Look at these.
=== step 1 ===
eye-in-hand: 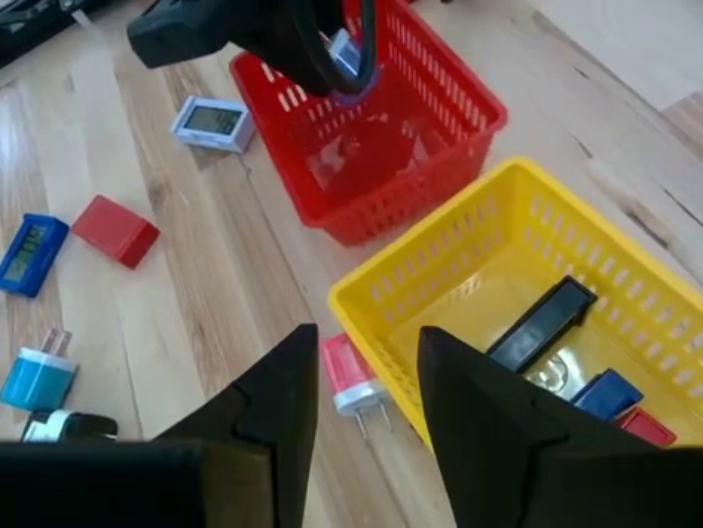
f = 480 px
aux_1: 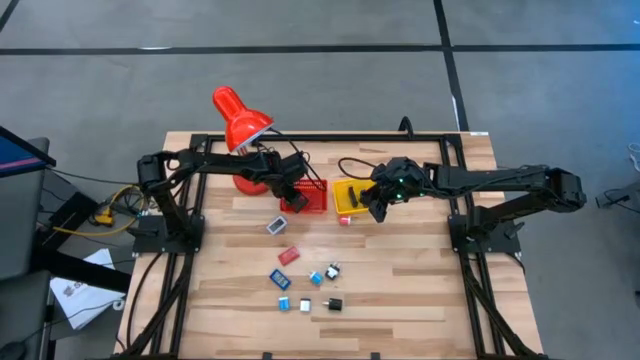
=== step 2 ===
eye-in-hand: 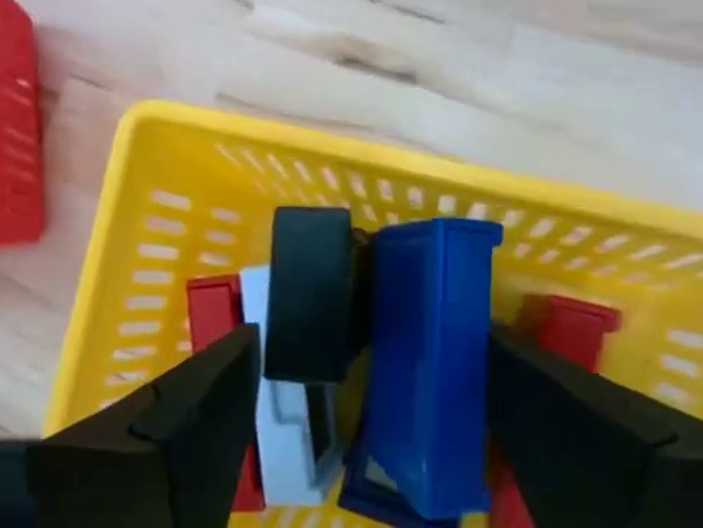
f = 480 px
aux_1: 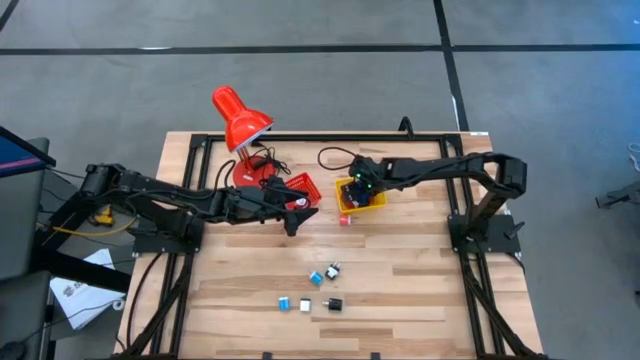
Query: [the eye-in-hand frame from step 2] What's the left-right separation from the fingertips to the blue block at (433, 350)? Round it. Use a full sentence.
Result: Relative to the jaws, the side-to-side position of the blue block at (433, 350) is 1 cm right.
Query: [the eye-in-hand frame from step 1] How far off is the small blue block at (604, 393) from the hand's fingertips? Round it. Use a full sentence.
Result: The gap between the jaw tips and the small blue block at (604, 393) is about 13 cm.
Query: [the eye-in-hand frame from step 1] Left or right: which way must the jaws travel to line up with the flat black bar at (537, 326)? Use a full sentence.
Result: Aligning the TCP with the flat black bar at (537, 326) requires a shift to the right.
